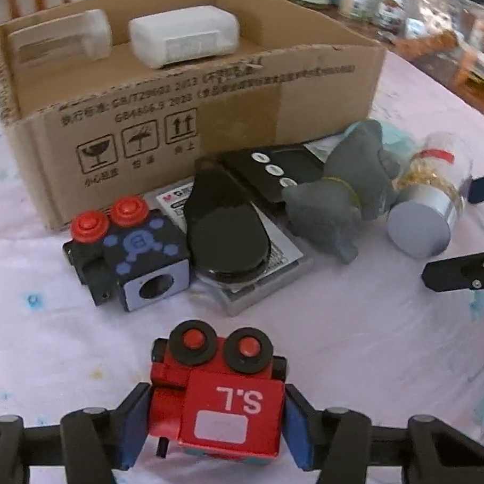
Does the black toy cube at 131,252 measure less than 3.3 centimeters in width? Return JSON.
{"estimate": false}
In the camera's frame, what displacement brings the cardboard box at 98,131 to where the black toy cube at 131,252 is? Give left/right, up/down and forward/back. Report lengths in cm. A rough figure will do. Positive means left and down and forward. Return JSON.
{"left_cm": -2, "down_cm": 6, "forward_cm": 0}
